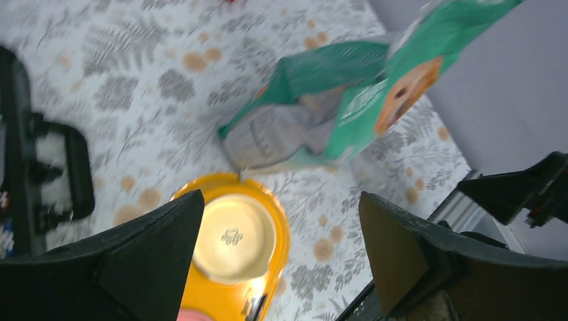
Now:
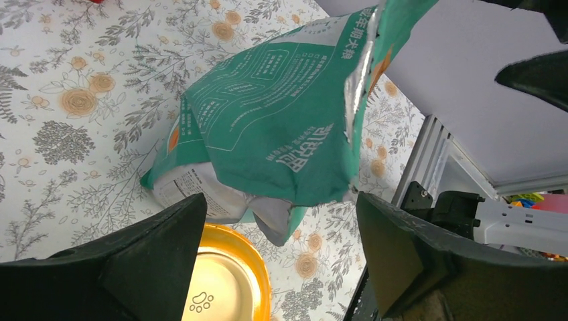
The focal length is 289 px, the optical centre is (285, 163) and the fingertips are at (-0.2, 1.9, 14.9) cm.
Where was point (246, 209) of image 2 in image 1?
[300, 147]
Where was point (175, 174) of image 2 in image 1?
[254, 115]
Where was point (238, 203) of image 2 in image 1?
[295, 140]
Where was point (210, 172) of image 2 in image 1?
[285, 109]
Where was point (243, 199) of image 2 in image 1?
[301, 136]
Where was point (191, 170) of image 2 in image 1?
[270, 108]
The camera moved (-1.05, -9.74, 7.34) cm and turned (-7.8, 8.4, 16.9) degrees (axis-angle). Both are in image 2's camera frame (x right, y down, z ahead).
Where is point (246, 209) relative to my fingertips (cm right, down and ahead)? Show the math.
Match in image 1: (300, 147)
Lens distortion: small
Without the rotation = (300, 147) rotated by (7.8, -8.4, -16.9) degrees = (247, 110)
Shift in y = 110 - 209 = -99 px
Pixels from centre = 110 - 163 = -53 px
Depth = (focal length × move down - pixels from centre × move ahead) / shift = (289 × (-9.74) - (-53) × 7.34) / (-99) = (-2814.86 - (-389.02)) / (-99) = -2425.84 / (-99) = 24.5 cm
Right of the camera = (x - centre x) × depth / focal length = (246 - 285) × 24.5 / 289 = -3.3 cm
Down from the camera = (y - centre y) × depth / focal length = (209 - 163) × 24.5 / 289 = 3.9 cm
From the fingertips = (right, down, depth) - fingertips = (-3.3, 3.9, 24.5) - (-0.2, 1.9, 14.9) = (-3.1, 2.0, 9.6) cm
Would closing now pinch that exact spot? no
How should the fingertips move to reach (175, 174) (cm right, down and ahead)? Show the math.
Match in image 1: (254, 115)
Lens distortion: small
Without the rotation = (254, 115) rotated by (7.8, -8.4, -16.9) degrees = (189, 90)
Shift in y = 90 - 174 = -84 px
Pixels from centre = 90 - 163 = -73 px
Depth = (focal length × move down - pixels from centre × move ahead) / shift = (289 × (-9.74) - (-73) × 7.34) / (-84) = (-2814.86 - (-535.82)) / (-84) = -2279.04 / (-84) = 27.1 cm
Right of the camera = (x - centre x) × depth / focal length = (175 - 285) × 27.1 / 289 = -10.3 cm
Down from the camera = (y - centre y) × depth / focal length = (174 - 163) × 27.1 / 289 = 1.0 cm
From the fingertips = (right, down, depth) - fingertips = (-10.3, 1.0, 27.1) - (-0.2, 1.9, 14.9) = (-10.1, -0.9, 12.2) cm
Would closing now pinch that exact spot? no
